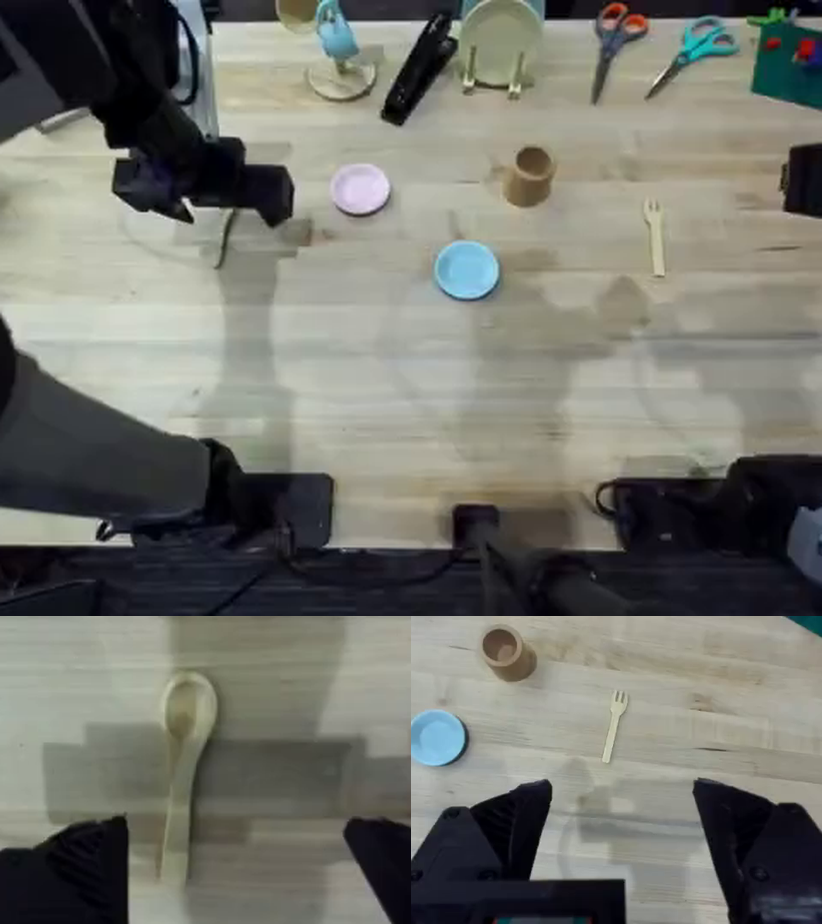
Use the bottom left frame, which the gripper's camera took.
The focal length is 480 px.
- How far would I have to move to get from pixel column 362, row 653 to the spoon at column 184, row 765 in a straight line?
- 88 millimeters.
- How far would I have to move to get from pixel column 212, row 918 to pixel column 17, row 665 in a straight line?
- 165 millimeters.
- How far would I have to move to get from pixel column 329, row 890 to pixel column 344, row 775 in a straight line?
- 66 millimeters.
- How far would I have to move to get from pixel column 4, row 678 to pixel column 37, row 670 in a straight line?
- 15 millimeters.
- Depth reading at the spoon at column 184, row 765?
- 224 millimeters.
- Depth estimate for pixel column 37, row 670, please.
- 203 millimeters.
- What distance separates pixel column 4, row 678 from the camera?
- 202 millimeters.
